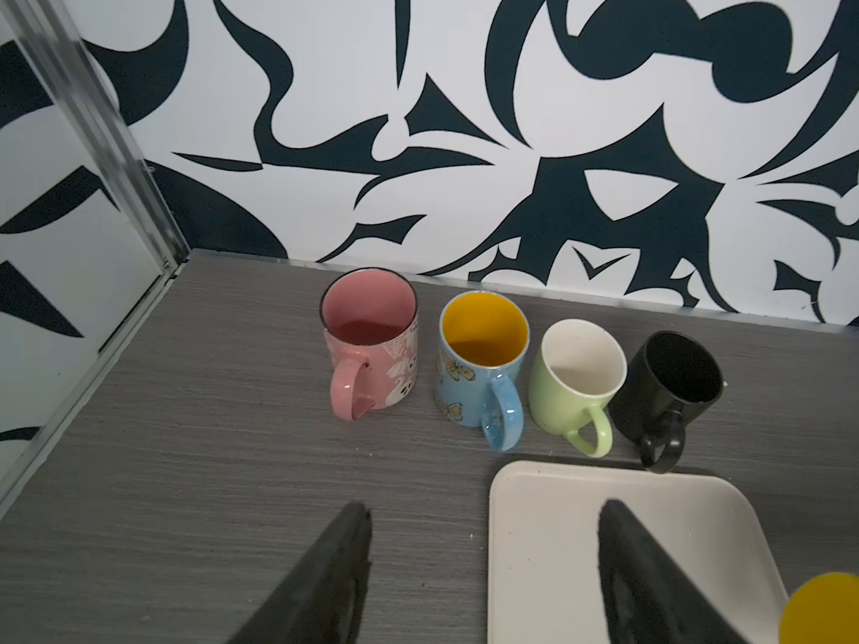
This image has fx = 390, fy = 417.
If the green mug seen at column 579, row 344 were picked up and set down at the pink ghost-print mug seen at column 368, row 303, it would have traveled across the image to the left.
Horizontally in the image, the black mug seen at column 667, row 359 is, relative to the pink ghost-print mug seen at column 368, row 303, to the right.
